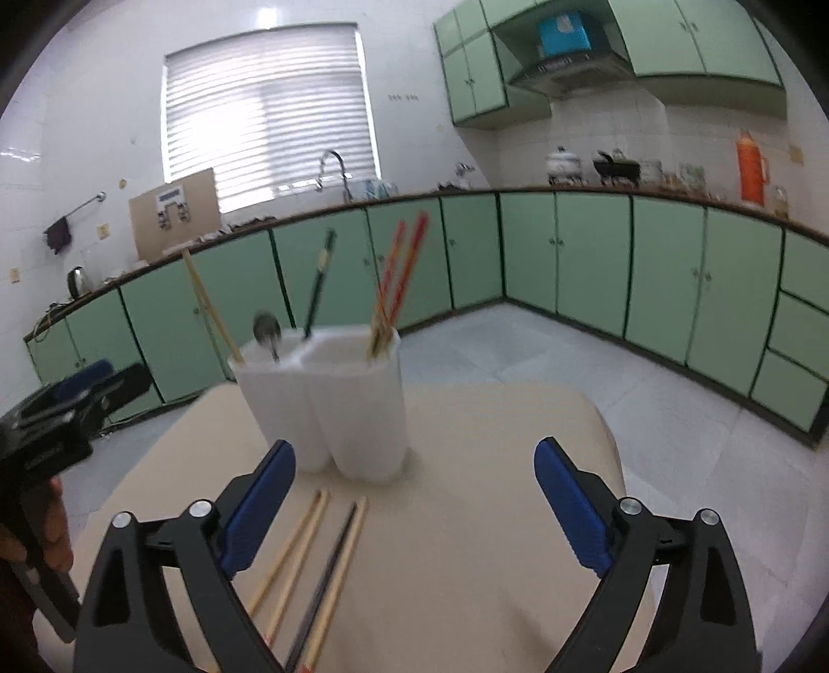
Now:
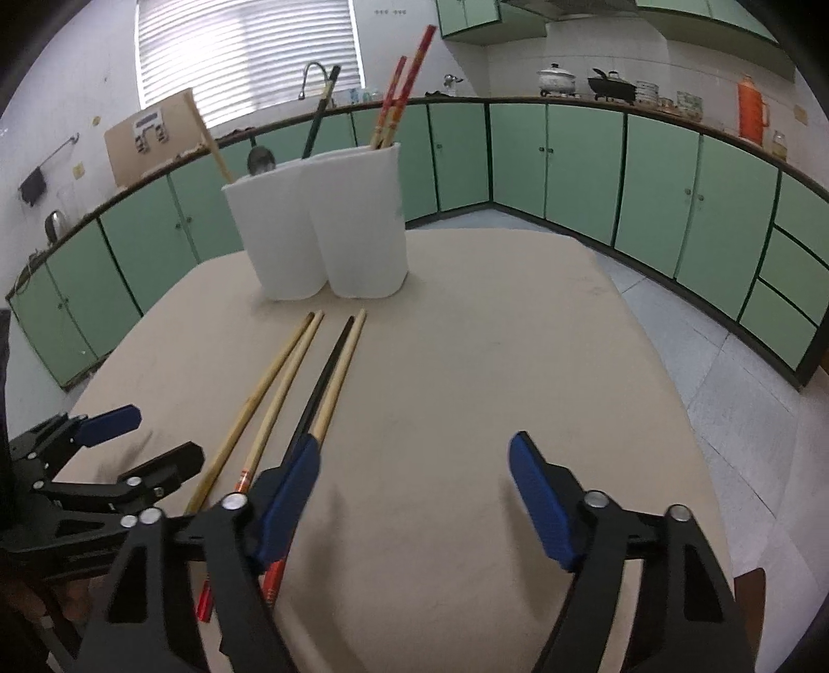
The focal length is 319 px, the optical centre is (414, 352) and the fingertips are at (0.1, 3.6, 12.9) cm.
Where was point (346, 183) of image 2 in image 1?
[344, 397]
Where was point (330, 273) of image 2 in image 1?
[334, 453]
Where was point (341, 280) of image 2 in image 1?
[344, 465]
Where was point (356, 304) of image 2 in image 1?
[359, 487]
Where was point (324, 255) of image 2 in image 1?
[328, 442]
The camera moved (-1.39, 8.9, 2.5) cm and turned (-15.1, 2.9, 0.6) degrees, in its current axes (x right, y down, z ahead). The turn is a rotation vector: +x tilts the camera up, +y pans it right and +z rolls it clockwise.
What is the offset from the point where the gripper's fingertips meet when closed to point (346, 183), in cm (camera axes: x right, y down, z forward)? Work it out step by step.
Match in image 1: (344, 397)
Lens distortion: too large to triangulate
Estimated depth ≈ 19.3 cm
Right of the camera ≈ -4.7 cm
Down from the camera ≈ -11.6 cm
From the fingertips = (right, down, depth) - fingertips = (-4.7, -11.6, 19.3) - (0.1, 3.6, 12.9) = (-4.8, -15.2, 6.4) cm
Is that point where the fingertips would close? no
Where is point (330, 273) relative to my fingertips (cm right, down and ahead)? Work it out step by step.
Match in image 1: (334, 453)
Lens distortion: too large to triangulate
Estimated depth ≈ 25.8 cm
Right of the camera ≈ -7.1 cm
Down from the camera ≈ -6.7 cm
From the fingertips = (right, down, depth) - fingertips = (-7.1, -6.7, 25.8) - (0.1, 3.6, 12.9) = (-7.2, -10.3, 12.9) cm
Is that point where the fingertips would close? no
